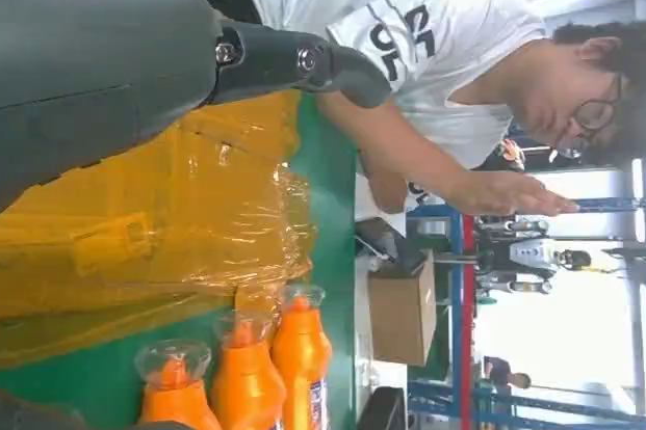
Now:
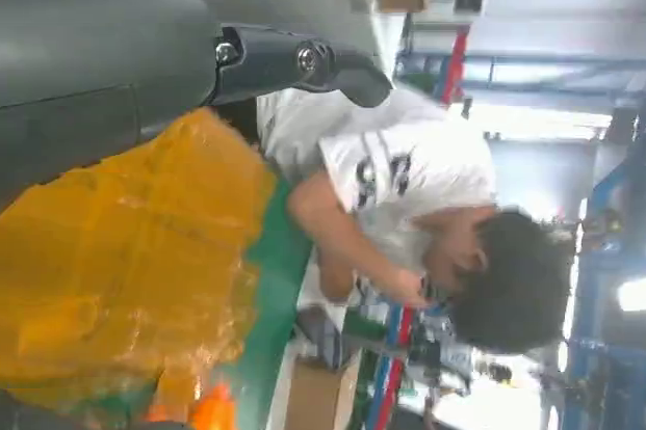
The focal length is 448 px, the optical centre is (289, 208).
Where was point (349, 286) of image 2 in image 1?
[402, 193]
